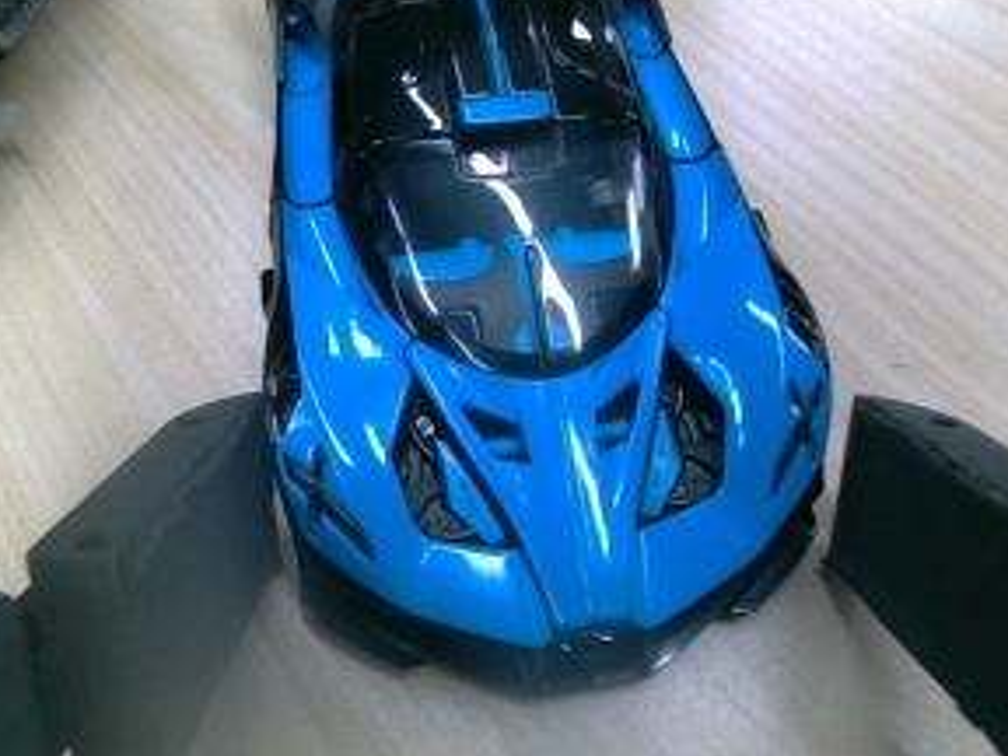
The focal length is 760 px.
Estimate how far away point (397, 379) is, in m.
0.09
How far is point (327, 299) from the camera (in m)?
0.09
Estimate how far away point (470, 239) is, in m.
0.10
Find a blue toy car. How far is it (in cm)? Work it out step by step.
Location: (547, 369)
Endpoints: (267, 332), (820, 332)
Span in the image = 820 - 267 = 553 px
Actual span: about 6.6 cm
Depth = focal length * actual span / span in the image = 760 * 6.6 / 553 = 9.1 cm
